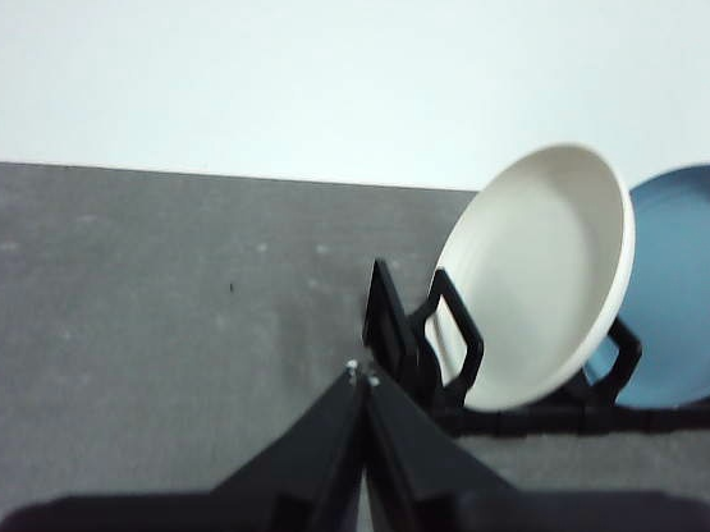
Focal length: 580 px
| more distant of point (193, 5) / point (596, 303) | point (193, 5) |
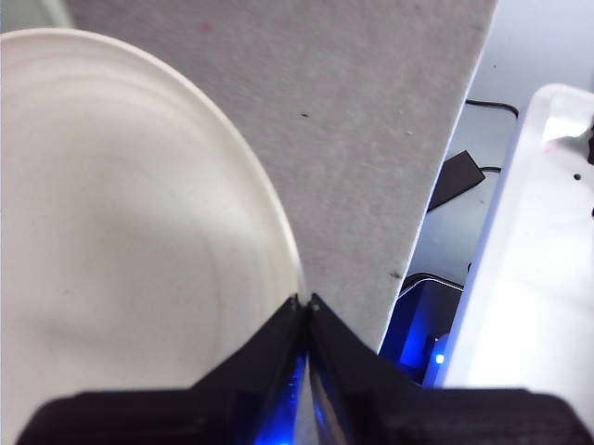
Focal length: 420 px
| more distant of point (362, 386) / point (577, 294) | point (577, 294) |
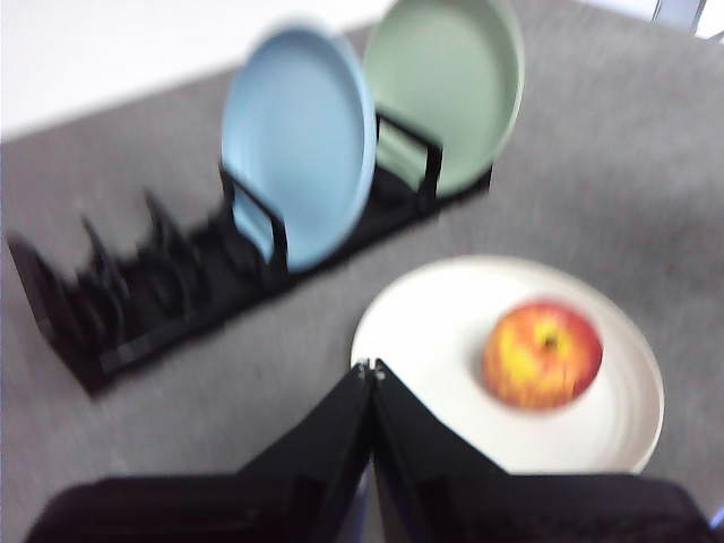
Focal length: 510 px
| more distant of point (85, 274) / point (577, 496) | point (85, 274) |
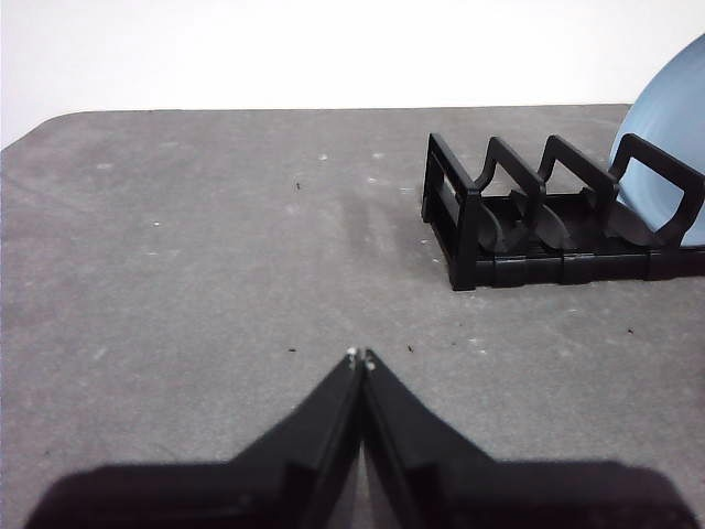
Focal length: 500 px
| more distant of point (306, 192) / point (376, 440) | point (306, 192) |
